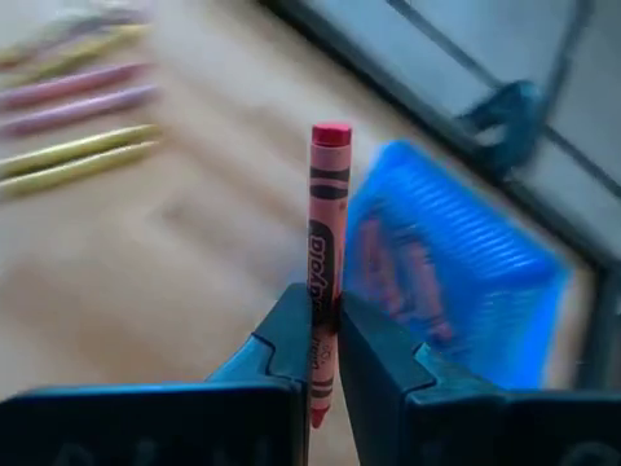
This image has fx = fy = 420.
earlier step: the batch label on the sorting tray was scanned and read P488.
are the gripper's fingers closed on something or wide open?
closed on something

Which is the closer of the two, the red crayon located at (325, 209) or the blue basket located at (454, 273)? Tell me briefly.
Going with the red crayon.

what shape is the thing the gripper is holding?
it's a long, thin cylinder that narrows to a tip at the bottom.

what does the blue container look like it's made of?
plastic

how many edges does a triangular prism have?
a triangular prism has nine edges.

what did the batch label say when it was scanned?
P488

